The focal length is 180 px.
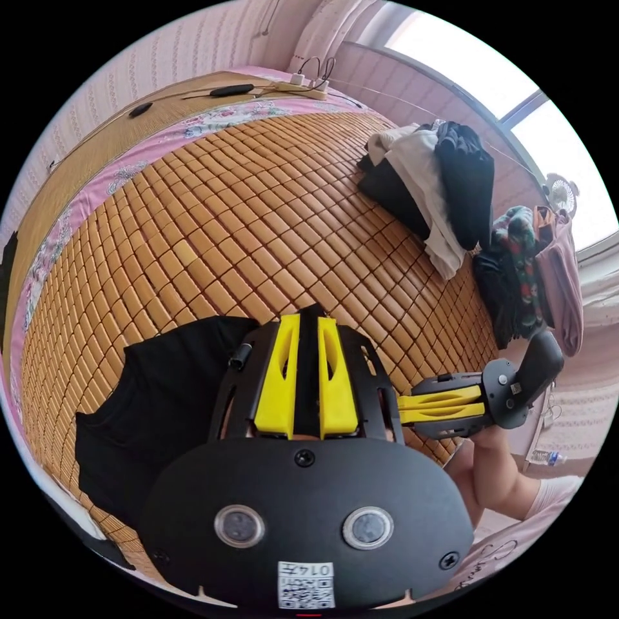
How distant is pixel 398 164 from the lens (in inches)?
9.13

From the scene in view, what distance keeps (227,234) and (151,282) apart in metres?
0.13

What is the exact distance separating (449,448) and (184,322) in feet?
1.82

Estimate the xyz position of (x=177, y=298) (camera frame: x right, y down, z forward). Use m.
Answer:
(-0.174, -0.022, 0.198)

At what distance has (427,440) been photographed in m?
0.25

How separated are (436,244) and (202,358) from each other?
0.41 metres

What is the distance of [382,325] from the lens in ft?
0.87

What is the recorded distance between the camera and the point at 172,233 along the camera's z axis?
206mm

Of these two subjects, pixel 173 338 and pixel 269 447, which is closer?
pixel 269 447

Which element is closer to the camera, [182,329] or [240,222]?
[182,329]

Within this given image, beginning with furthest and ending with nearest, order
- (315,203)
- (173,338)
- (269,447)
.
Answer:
(315,203) > (173,338) > (269,447)

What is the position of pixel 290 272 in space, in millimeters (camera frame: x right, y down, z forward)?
(-28, -58, 244)

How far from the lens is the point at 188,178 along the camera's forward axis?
22.5cm

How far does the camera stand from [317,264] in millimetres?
256

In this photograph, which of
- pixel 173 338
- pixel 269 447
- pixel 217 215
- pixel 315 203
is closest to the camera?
pixel 269 447

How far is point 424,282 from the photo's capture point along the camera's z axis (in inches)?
11.98

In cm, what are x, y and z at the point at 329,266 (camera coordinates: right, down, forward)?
(2.7, -7.1, 26.0)

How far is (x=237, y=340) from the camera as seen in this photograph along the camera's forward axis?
8.13 inches

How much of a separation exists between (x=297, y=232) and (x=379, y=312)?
175 mm

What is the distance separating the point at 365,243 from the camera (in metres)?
0.29

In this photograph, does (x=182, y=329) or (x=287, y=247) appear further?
(x=287, y=247)

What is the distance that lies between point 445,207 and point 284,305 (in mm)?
337

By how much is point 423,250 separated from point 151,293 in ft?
1.59
